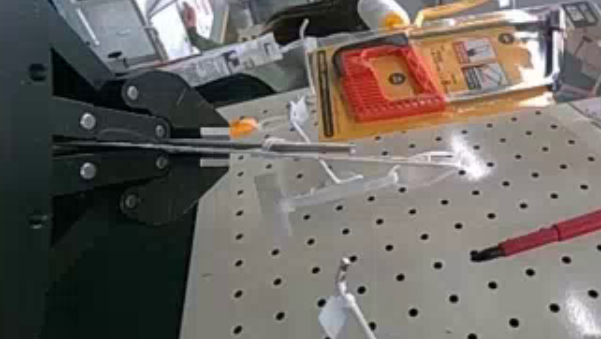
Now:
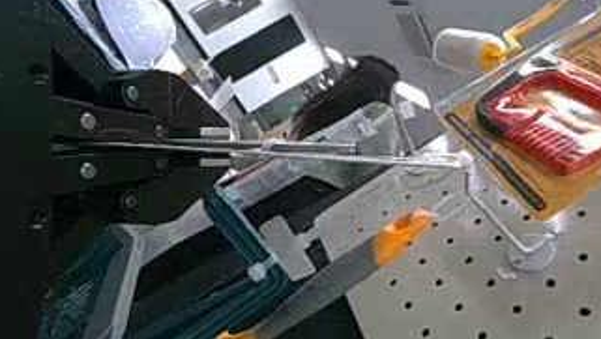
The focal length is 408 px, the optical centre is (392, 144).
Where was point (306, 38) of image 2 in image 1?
out of view
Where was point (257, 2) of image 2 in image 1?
out of view
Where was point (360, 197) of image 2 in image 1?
[254, 98]
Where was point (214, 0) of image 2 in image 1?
out of view
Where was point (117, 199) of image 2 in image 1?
on the gripper
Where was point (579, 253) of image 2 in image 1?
[364, 188]
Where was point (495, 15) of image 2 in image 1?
out of view
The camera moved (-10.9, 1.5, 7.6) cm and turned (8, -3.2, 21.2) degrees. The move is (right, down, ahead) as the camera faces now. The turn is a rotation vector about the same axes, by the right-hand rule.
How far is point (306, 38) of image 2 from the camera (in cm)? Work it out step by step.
Match in image 1: out of view, so can't triangulate
Depth by eye ≈ 466.5 cm
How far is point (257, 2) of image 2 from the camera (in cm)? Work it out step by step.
Match in image 1: out of view, so can't triangulate
Depth by eye ≈ 442.3 cm
